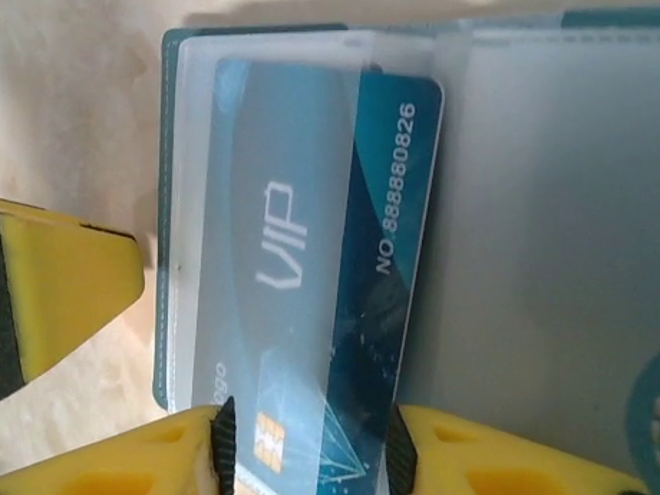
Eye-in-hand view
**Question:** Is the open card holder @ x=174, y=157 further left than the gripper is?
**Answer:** yes

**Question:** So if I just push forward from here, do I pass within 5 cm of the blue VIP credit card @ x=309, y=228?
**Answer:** yes

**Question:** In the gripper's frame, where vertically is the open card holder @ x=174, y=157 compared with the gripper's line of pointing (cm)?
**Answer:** 2.7 up

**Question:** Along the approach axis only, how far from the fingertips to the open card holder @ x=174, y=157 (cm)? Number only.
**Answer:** 6.1

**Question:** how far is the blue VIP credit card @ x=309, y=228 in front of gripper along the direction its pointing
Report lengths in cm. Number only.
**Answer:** 2.2

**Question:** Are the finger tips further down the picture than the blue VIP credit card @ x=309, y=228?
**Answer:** yes

